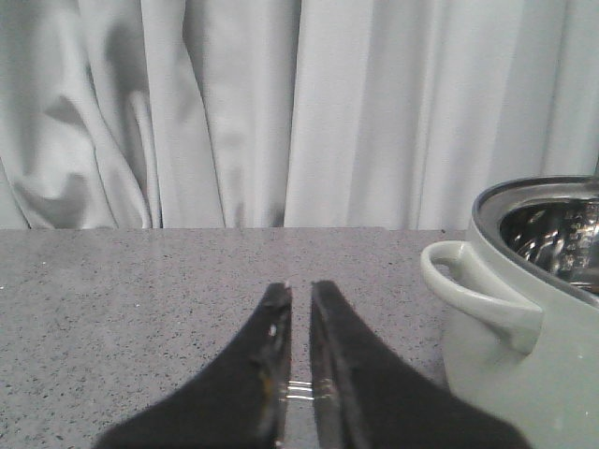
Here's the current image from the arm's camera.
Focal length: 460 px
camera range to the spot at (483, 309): 21.1cm
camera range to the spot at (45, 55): 54.3cm
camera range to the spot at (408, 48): 54.2cm
